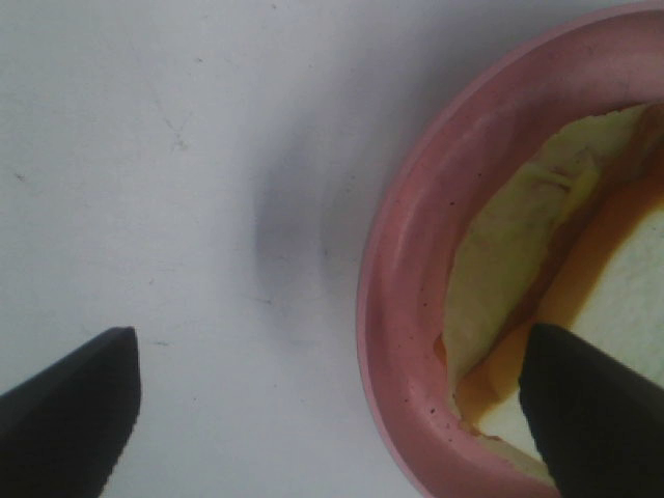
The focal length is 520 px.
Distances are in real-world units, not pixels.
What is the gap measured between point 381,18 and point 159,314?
0.143m

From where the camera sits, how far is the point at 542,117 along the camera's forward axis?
197 millimetres

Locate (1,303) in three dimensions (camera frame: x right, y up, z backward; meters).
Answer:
(-0.127, -0.028, -0.201)

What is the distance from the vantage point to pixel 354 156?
202mm

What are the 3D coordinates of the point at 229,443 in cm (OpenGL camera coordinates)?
(-4.3, -8.9, -21.8)

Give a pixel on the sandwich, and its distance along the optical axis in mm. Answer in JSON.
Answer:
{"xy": [519, 238], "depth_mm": 190}

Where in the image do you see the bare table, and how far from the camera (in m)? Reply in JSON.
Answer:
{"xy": [157, 155], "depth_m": 0.196}

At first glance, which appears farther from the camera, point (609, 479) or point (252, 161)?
point (252, 161)

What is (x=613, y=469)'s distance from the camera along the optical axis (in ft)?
0.289

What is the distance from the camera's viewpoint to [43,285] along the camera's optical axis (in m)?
0.201

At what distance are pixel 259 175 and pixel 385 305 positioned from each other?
0.232ft

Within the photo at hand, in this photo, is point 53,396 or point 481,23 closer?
point 53,396

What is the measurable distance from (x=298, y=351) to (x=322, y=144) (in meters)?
0.084

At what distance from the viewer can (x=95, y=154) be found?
19.4 centimetres

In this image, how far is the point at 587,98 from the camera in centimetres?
19.7

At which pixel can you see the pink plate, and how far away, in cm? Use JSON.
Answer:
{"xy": [405, 270], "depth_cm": 20.5}

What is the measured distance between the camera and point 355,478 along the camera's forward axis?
22.4cm

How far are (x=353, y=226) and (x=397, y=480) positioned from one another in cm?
11.3

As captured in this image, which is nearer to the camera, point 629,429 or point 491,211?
point 629,429

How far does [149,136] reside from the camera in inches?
7.67
